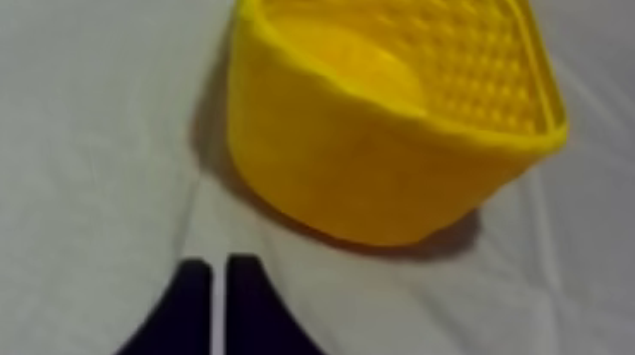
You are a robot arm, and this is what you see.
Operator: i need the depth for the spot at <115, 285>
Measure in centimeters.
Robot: 29.1 cm.
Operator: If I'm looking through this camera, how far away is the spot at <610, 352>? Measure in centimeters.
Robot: 38.7 cm.
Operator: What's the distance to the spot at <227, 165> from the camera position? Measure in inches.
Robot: 14.3 in.
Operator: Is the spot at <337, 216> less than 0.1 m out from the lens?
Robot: No.
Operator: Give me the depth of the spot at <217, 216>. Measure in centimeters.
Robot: 33.9 cm.
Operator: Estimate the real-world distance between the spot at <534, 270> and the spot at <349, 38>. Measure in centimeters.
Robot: 21.0 cm.
